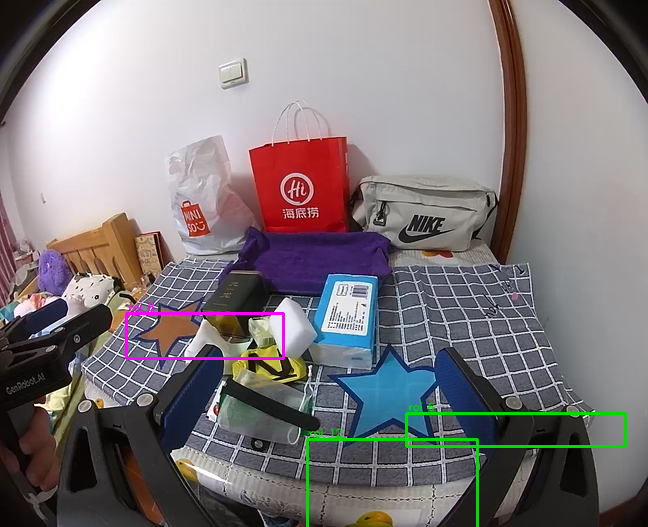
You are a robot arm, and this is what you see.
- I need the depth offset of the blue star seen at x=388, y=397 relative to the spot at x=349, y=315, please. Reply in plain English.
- Depth difference is -6.2 centimetres.
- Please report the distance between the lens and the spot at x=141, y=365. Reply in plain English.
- The depth is 35.1 centimetres.
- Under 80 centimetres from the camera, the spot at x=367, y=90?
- yes
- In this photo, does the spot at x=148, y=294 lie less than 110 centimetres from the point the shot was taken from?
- yes
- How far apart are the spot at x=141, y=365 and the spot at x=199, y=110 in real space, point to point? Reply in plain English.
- I'd say 73.3 centimetres.
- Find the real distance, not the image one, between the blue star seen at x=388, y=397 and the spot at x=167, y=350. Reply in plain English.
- Straight line: 39.5 centimetres.
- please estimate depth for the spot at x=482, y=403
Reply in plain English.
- It's about 6.4 centimetres away.
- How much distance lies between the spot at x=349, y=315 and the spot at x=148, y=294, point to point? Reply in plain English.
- About 52.8 centimetres.
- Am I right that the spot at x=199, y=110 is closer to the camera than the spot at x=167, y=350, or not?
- no
